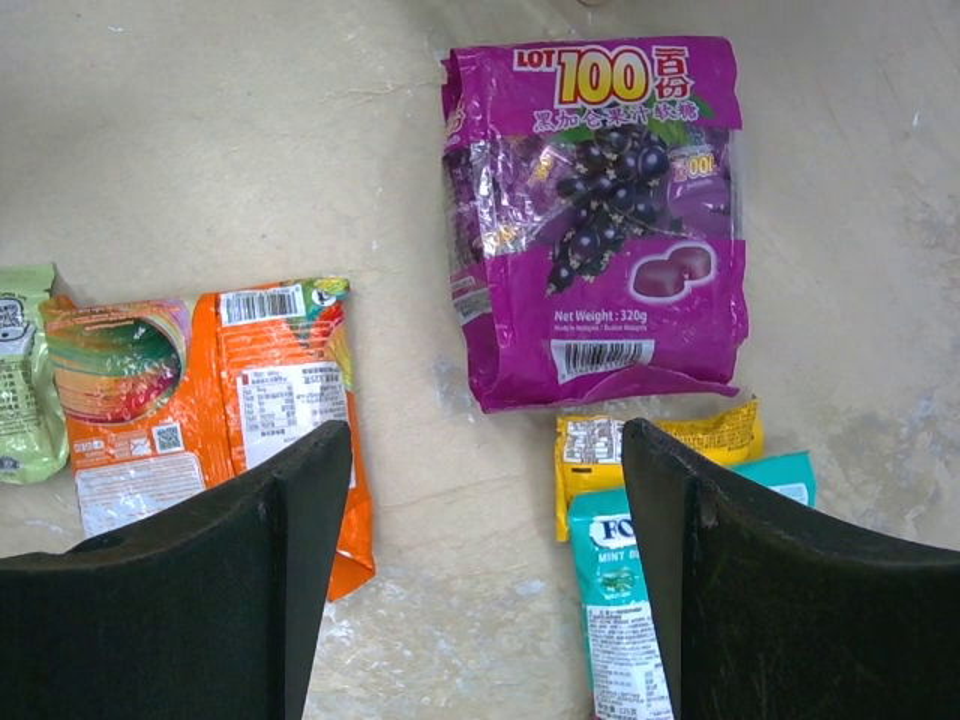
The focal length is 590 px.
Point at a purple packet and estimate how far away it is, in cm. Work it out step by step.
Position in the image: (588, 150)
Endpoints: (587, 43), (606, 400)
Apparent size = √((606 − 587)² + (400 − 43)²) = 358 px
Real size ≈ 16.1 cm
Depth = focal length × real size / apparent size = 590 × 16.1 / 358 = 26.5 cm
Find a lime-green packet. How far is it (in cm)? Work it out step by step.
Position in the image: (32, 416)
Endpoints: (33, 266), (33, 482)
Apparent size = 482 − 266 = 216 px
Real size ≈ 9.8 cm
Depth = focal length × real size / apparent size = 590 × 9.8 / 216 = 26.8 cm
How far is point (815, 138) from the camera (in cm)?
33.7
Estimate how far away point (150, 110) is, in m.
0.277
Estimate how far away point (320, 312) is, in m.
0.269
